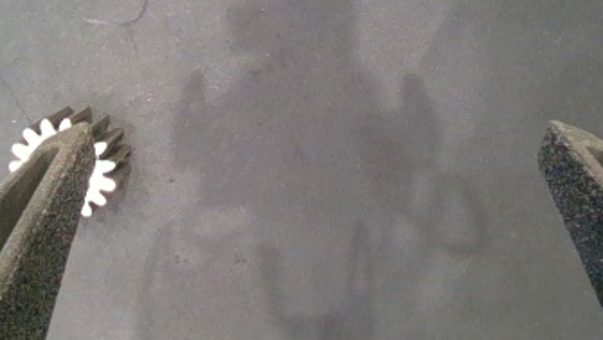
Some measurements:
- estimated depth of the spot at column 128, row 105: 11.5 in
- the spot at column 98, row 81 or the spot at column 569, row 333 farther away: the spot at column 569, row 333
- the spot at column 515, row 150 depth (from camera): 12.0 in
- depth of the spot at column 321, row 96: 11.5 in
